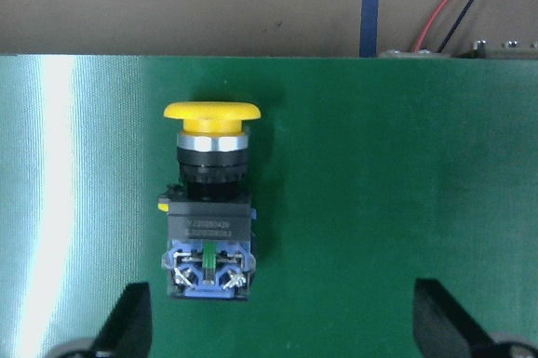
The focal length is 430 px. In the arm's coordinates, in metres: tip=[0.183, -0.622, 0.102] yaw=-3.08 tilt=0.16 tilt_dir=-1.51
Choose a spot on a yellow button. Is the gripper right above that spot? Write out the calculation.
Yellow button: pixel (208, 209)
Where the gripper would land: (274, 265)
Error right in the image ≈ -0.027 m
Error up in the image ≈ 0.030 m
Image right, in the arm's axes = (cos(yaw), sin(yaw)) = (cos(-3.08), sin(-3.08)) = (-0.998, -0.062)
Image up, in the arm's axes = (-sin(yaw), cos(yaw)) = (0.062, -0.998)
Move = error right × image right + error up × image up = -0.027 × (-0.998, -0.062) + 0.030 × (0.062, -0.998) = (0.029, -0.028) m
Goal = tip + move = (0.183, -0.622) + (0.029, -0.028) = (0.212, -0.650) m
Length of the move = √(0.029² + (-0.028)²) = 0.040 m
Lined up (within 0.02 m)? 0.040 ≥ 0.02, so no
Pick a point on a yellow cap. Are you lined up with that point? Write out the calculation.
Yellow cap: pixel (210, 110)
Where the gripper would land: (274, 265)
Error right in the image ≈ -0.026 m
Error up in the image ≈ 0.071 m
Image right, in the arm's axes = (cos(yaw), sin(yaw)) = (cos(-3.08), sin(-3.08)) = (-0.998, -0.062)
Image up, in the arm's axes = (-sin(yaw), cos(yaw)) = (0.062, -0.998)
Move = error right × image right + error up × image up = -0.026 × (-0.998, -0.062) + 0.071 × (0.062, -0.998) = (0.030, -0.069) m
Goal = tip + move = (0.183, -0.622) + (0.030, -0.069) = (0.213, -0.691) m
Length of the move = √(0.030² + (-0.069)²) = 0.075 m
Lined up (within 0.02 m)? 0.075 ≥ 0.02, so no
